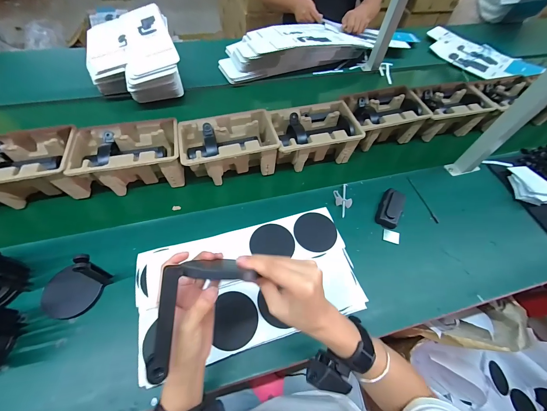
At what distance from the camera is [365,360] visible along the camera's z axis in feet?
0.995

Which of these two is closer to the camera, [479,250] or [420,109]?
[479,250]

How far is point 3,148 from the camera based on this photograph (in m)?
0.522

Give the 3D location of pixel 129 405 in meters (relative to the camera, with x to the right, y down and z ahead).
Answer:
(-0.225, 0.313, 0.379)

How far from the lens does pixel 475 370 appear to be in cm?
82.0

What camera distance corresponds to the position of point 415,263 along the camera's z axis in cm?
53.5

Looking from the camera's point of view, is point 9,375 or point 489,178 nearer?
point 9,375

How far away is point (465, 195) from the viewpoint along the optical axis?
0.665 m

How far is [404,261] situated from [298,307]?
1.249ft

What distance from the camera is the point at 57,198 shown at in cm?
57.8

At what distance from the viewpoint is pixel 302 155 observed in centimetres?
61.9

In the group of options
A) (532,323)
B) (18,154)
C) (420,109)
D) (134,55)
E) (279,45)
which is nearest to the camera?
(18,154)

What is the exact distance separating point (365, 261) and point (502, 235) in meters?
0.397

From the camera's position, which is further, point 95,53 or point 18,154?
point 95,53

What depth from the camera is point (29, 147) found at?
1.815 feet

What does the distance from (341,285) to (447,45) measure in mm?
1302

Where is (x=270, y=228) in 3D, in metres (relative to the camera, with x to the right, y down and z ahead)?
(-0.007, 0.050, 0.533)

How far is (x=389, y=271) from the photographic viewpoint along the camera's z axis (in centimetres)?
53.1

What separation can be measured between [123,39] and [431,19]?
6.999 feet

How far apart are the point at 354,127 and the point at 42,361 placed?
78.8 centimetres

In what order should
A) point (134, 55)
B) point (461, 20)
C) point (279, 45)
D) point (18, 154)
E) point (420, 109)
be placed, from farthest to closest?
point (461, 20), point (279, 45), point (134, 55), point (420, 109), point (18, 154)

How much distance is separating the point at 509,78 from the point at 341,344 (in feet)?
3.491

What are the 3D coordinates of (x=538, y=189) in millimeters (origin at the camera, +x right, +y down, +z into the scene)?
(687, -42, 629)
